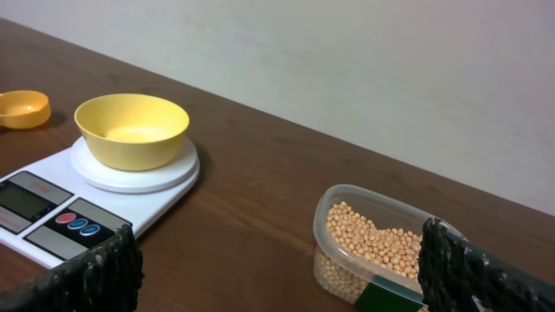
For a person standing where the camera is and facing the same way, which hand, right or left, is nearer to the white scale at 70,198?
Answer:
left
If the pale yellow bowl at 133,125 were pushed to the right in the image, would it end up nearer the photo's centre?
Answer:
yes
